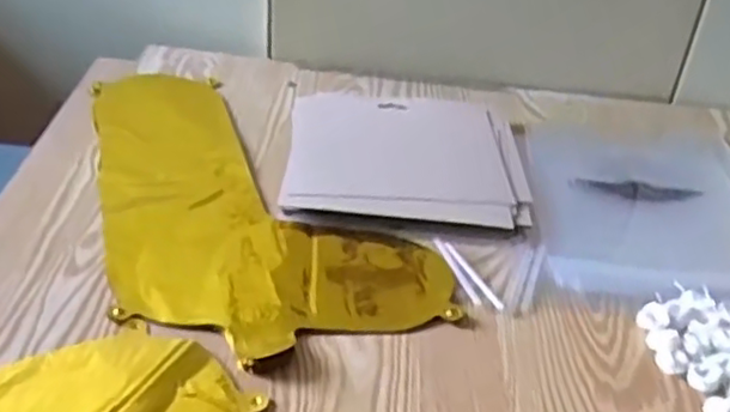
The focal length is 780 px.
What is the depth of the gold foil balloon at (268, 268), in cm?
66.8
